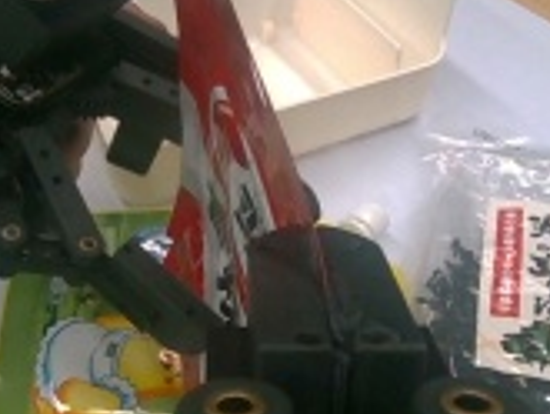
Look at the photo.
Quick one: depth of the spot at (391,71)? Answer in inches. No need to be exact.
I'd say 18 inches.
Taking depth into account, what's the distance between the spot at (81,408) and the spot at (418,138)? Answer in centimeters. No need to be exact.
Approximately 27 centimeters.
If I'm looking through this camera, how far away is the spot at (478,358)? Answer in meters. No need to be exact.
Estimated at 0.32 meters.
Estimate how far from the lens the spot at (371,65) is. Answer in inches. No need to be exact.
Estimated at 19 inches.
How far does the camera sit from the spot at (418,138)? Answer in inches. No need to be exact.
It's roughly 19 inches from the lens.
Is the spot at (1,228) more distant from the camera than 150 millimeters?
yes
